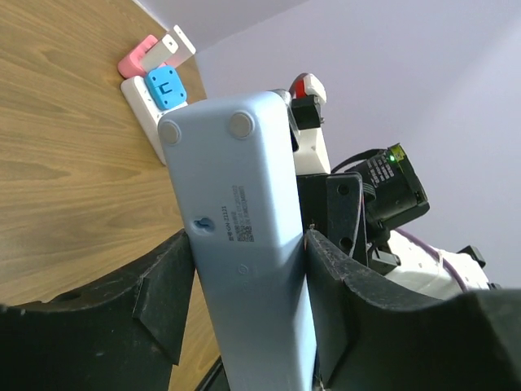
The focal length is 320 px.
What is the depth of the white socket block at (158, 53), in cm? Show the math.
Real size ≈ 6.9 cm
Opposite edges: (143, 68), (174, 39)
Size in pixels = √((174 − 143)² + (68 − 39)²) = 42 px
Distance = focal length × real size ÷ size in pixels = 320 × 6.9 ÷ 42 = 52.6 cm
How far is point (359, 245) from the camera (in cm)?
20.6
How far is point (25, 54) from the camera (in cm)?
34.6
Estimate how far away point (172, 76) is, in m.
0.53
